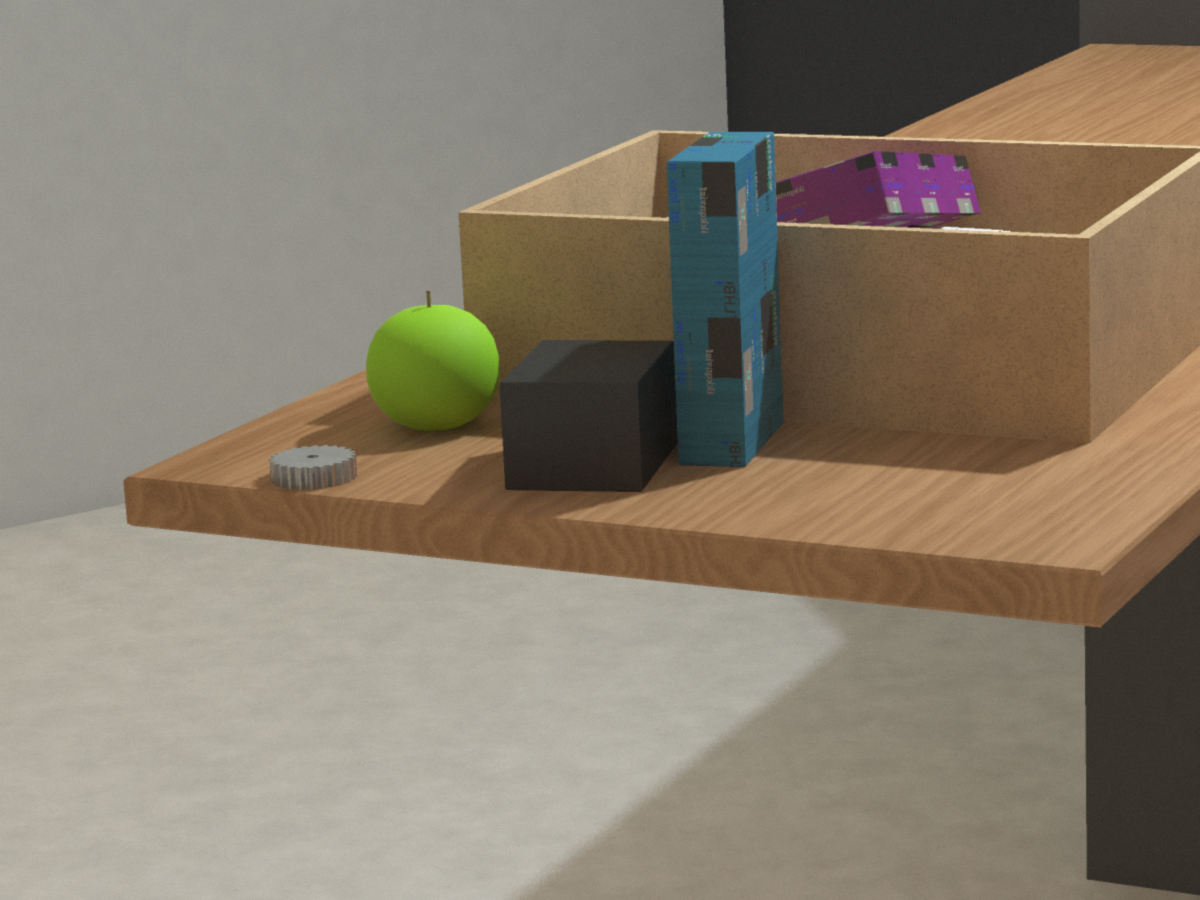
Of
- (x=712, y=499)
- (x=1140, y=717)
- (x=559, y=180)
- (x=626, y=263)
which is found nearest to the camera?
(x=712, y=499)

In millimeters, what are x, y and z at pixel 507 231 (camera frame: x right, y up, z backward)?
(-57, 134, -2003)

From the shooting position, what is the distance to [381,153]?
5.496 m

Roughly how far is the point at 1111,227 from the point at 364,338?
12.213 feet

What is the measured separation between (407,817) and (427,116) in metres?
1.891

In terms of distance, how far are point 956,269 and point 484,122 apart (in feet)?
12.335

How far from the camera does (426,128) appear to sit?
5.536m

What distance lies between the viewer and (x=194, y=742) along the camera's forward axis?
166.32 inches

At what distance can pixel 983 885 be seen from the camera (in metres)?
3.650

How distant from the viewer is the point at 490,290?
2.018 metres

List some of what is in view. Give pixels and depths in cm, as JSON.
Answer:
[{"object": "gear", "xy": [313, 467], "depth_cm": 185.9}]

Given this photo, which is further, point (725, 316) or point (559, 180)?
point (559, 180)

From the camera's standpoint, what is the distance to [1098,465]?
1.833 meters

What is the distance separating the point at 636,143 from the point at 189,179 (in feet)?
10.367

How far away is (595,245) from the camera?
6.497ft

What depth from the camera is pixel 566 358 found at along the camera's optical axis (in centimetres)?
187.2

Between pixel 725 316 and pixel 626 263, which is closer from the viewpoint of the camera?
pixel 725 316

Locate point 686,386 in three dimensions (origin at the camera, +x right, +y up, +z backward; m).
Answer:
(0.049, 0.036, -1.860)
